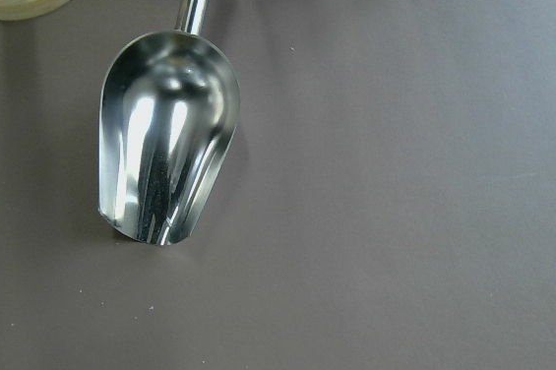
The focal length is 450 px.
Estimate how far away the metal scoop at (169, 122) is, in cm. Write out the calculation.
Physical size ≈ 14.9 cm
Edges: (169, 30), (169, 243)
Size in the image = 243 − 30 = 213 px
Depth = focal length × physical size ÷ size in the image = 450 × 14.9 ÷ 213 = 31.5 cm
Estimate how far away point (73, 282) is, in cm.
33.7
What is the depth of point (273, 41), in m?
0.364
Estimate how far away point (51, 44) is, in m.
0.363
